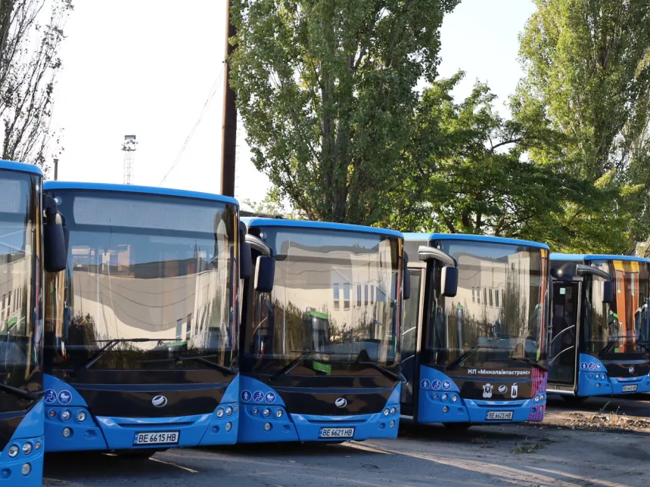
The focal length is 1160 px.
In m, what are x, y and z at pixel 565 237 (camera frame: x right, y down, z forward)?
(6.05, -0.15, 29.44)

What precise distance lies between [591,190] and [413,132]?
8.21 metres

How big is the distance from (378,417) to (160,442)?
3477 millimetres

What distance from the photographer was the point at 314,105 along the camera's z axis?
23.0m

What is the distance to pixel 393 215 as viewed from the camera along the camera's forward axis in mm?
26051

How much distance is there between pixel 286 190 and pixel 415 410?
26.9ft

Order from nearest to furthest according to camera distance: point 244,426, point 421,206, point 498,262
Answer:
point 244,426
point 498,262
point 421,206

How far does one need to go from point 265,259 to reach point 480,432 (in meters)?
6.54

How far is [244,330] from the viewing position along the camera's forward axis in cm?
1387

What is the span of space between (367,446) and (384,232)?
10.2 feet

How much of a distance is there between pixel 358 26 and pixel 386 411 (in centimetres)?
1058

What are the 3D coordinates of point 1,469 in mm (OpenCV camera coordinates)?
(-2522, 1758, 8837)

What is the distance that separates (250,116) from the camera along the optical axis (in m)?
22.8

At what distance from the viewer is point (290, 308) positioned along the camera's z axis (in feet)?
45.6

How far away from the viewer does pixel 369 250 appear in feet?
47.3

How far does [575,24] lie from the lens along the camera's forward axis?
116 ft

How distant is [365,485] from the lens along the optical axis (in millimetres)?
11909

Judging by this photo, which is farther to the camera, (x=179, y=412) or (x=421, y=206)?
(x=421, y=206)

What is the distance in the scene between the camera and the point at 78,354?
11.4 metres

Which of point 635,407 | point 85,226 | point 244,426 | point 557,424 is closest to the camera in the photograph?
point 85,226

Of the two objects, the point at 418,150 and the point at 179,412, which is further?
the point at 418,150

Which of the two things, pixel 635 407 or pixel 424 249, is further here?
pixel 635 407

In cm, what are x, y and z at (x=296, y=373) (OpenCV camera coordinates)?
(-34, 156, 1376)
